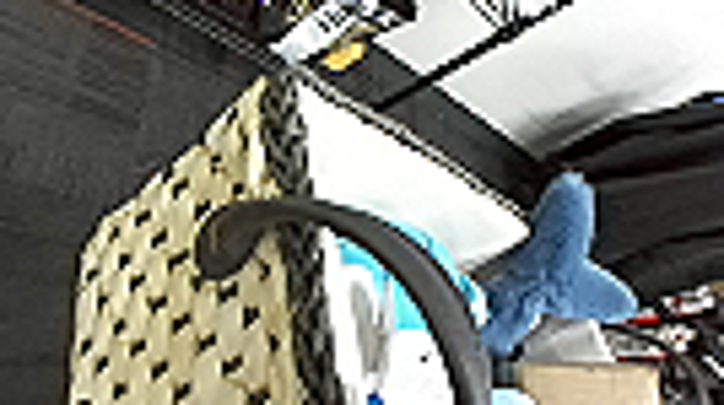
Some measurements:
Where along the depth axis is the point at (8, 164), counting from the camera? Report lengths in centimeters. 78.0 centimeters.
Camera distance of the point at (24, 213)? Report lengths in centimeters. 77.4 centimeters.
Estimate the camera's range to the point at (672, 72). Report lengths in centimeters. 168.2 centimeters.
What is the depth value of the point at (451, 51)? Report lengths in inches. 63.0 inches.
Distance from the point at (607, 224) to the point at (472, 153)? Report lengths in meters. 0.648 meters.
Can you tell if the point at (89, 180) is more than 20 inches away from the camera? Yes.
